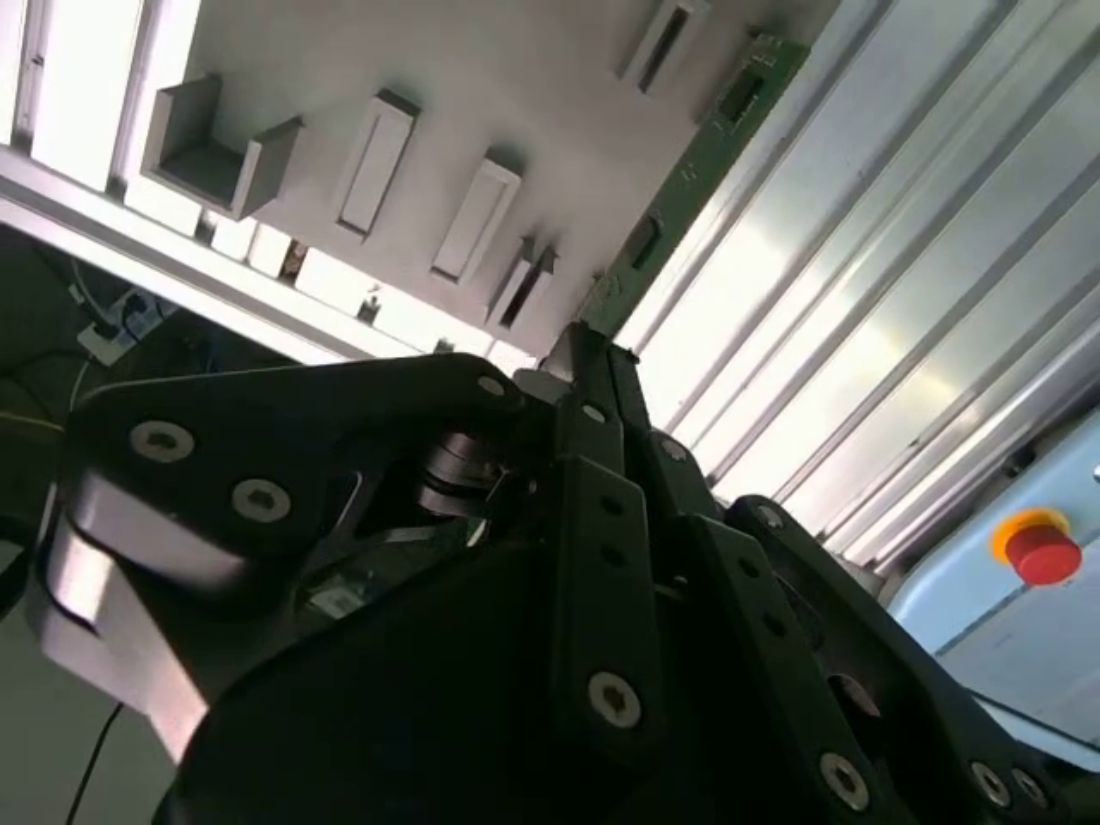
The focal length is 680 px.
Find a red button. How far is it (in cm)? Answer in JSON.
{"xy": [1040, 550], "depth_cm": 32.0}
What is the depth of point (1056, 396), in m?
0.337
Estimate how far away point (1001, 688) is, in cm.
40.7
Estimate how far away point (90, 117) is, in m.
0.282
